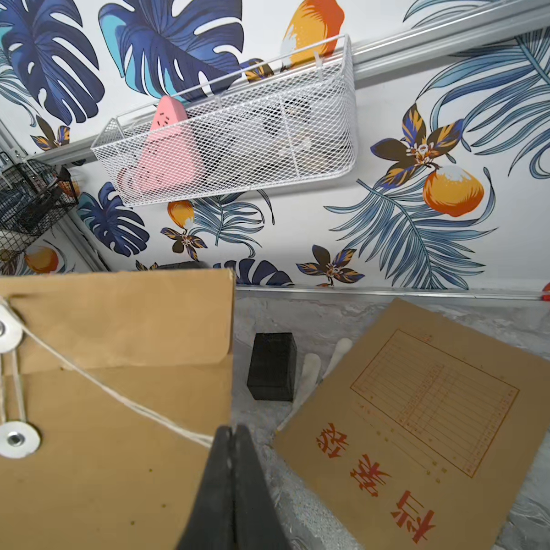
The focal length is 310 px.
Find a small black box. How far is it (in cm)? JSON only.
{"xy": [274, 352], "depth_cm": 54.2}
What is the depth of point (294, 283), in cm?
73.3
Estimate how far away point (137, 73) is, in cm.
52.1
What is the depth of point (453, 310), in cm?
53.9
